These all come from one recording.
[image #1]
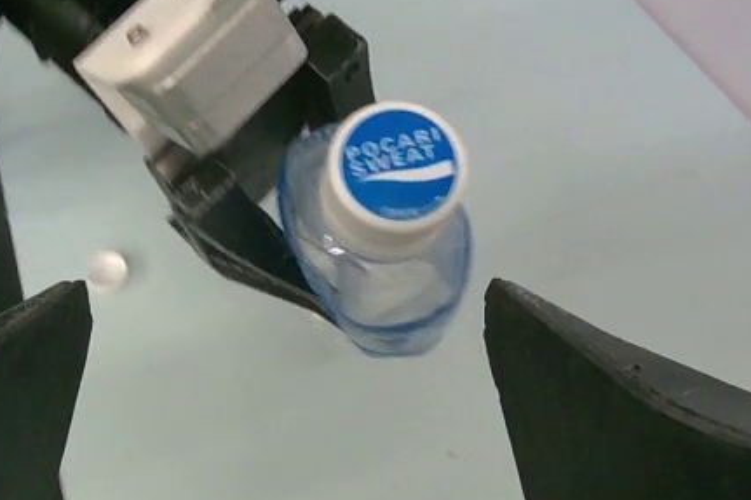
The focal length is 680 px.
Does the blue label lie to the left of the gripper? nope
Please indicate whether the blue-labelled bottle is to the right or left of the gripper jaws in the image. right
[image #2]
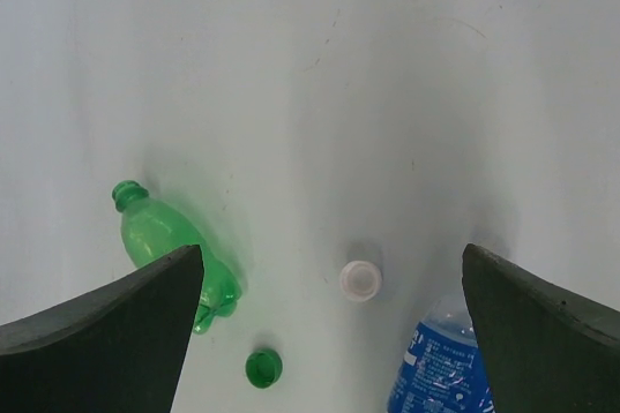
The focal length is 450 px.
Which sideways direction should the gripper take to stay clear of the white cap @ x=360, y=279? left
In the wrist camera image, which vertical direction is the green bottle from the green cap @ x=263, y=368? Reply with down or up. up
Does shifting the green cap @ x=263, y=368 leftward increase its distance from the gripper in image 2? yep
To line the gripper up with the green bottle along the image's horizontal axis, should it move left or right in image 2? left
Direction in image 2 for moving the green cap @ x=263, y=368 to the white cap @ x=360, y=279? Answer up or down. up
